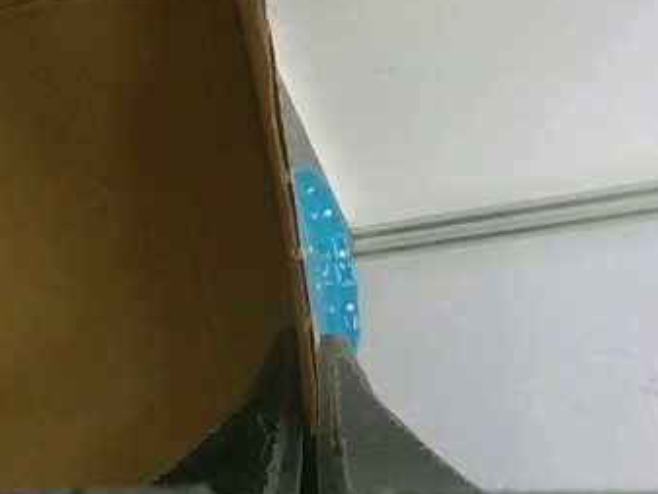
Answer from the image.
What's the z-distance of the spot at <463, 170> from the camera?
797 mm
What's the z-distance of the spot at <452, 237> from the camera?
837 mm
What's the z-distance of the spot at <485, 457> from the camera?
665 mm
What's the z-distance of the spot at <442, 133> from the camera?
763 mm
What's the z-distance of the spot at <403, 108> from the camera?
742 mm
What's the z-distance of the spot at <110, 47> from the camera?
151 mm
